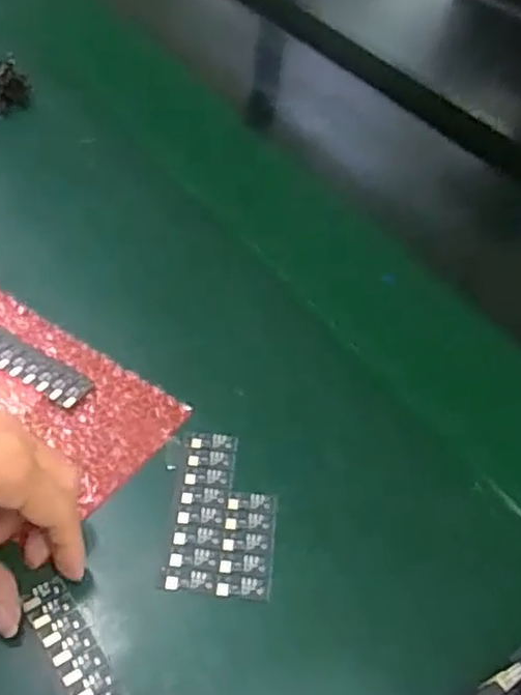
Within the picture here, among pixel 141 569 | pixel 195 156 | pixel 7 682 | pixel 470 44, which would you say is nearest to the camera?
pixel 7 682

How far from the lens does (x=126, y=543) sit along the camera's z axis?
0.326m

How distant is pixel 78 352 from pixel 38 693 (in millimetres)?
198

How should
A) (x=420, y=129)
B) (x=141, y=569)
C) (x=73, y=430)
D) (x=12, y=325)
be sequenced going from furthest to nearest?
(x=420, y=129) > (x=12, y=325) > (x=73, y=430) > (x=141, y=569)

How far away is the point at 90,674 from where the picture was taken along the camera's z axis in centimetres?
28.2

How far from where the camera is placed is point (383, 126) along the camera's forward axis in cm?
72.7

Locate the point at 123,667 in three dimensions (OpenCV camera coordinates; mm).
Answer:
(-61, 142, 286)

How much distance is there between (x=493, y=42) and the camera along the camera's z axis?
93.1 cm

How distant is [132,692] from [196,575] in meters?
0.061

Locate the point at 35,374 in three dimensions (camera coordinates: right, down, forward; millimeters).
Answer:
(-131, 16, 389)

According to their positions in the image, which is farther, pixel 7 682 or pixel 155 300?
pixel 155 300

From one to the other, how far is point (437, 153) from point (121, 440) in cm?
48.6

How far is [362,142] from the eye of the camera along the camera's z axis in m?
0.715

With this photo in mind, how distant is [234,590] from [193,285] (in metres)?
0.475

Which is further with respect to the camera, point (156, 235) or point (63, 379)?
point (156, 235)

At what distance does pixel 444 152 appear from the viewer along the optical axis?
695 mm

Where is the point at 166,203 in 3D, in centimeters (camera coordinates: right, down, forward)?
(-9.8, -14.9, 70.9)

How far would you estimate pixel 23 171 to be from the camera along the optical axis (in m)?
0.698

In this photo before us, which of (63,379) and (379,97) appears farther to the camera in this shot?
(379,97)

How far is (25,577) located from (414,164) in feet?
1.826

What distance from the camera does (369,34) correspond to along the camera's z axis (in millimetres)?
1066

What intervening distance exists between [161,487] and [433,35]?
884mm

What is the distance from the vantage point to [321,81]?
797 mm
